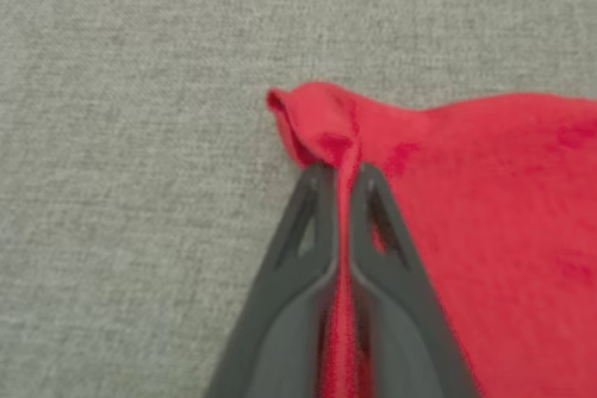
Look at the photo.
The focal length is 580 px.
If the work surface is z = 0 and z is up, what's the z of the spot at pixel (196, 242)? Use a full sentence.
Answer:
Measured up from the work surface, the spot at pixel (196, 242) is at 0.0 cm.
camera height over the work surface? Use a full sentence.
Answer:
The camera is 9.2 cm above the work surface.
